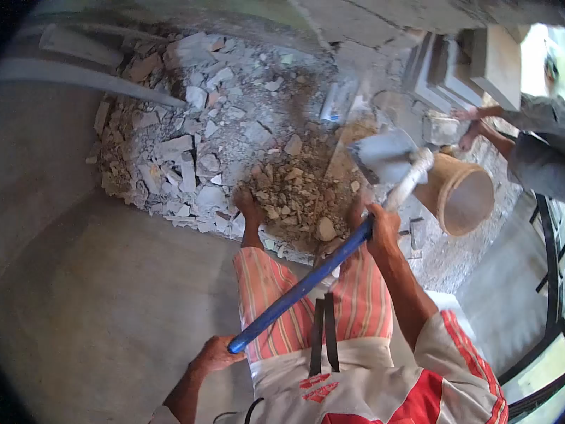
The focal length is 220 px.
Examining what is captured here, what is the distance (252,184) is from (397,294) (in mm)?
763

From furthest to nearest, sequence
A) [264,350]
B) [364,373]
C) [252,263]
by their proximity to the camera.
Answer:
[252,263] → [264,350] → [364,373]

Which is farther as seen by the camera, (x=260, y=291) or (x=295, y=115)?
(x=295, y=115)

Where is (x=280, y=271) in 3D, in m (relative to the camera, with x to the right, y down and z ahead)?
(-0.009, 0.204, 0.722)

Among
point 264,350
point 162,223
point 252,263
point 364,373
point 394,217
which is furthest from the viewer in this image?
point 162,223

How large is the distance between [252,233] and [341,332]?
550mm

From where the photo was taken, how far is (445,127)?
2.314 feet

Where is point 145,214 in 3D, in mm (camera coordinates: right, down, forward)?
(-776, 13, 1045)

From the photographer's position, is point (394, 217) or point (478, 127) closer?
point (394, 217)

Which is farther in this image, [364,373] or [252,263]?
[252,263]

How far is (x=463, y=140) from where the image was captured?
0.773 m

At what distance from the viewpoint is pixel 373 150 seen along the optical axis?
0.584 metres

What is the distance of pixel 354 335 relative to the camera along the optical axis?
45.2 centimetres

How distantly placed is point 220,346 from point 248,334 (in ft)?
0.246

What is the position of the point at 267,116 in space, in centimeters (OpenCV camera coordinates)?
(-7.4, -43.2, 91.9)

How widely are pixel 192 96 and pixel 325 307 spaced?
3.330ft

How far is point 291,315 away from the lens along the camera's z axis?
526 millimetres

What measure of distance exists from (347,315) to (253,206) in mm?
631

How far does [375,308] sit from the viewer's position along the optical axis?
488 millimetres

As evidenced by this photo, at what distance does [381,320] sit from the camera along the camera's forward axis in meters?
0.462

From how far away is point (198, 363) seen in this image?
0.358 meters

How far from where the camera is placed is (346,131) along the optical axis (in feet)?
2.805

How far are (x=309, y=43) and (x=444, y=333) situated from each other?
878 mm
